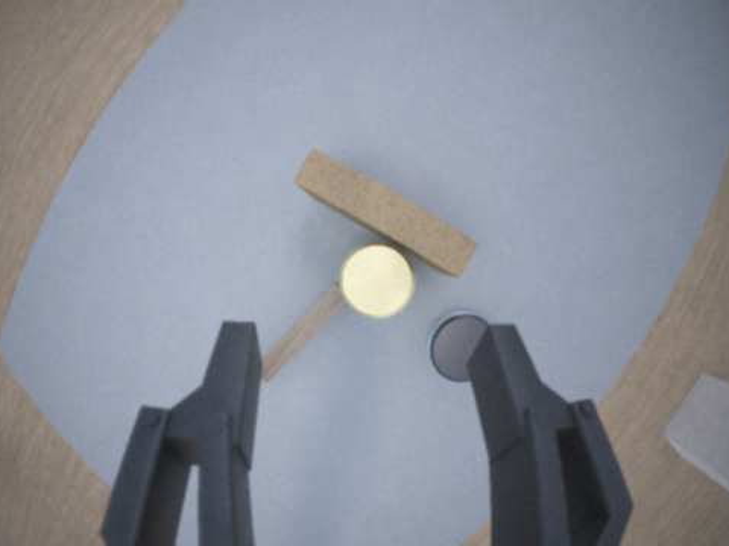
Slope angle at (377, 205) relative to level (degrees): 0 degrees
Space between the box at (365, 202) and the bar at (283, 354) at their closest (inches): 3.0 inches
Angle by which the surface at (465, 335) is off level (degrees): 0 degrees
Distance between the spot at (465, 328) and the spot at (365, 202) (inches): 7.7 inches
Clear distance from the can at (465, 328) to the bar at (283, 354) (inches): 4.2 inches
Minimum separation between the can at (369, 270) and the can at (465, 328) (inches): 2.2 inches
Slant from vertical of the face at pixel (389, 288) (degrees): 90 degrees
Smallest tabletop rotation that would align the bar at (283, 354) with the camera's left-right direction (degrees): 46 degrees
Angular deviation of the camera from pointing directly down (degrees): 4 degrees
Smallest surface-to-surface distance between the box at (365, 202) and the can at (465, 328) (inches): 2.0 inches
